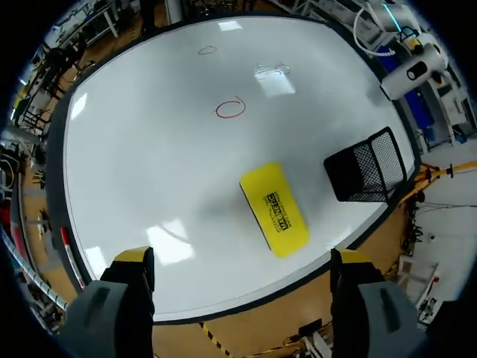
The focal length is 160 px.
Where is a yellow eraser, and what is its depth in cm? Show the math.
Location: (265, 188)
Opposite edges: (256, 219), (294, 201)
Span in pixels = √((294 - 256)² + (219 - 201)²) = 42 px
Real span ≈ 4.9 cm
Depth = focal length × real span / span in pixels = 160 × 4.9 / 42 = 18.7 cm
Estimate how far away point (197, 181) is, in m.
0.194
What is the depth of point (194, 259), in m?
0.183
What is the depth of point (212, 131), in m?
0.203
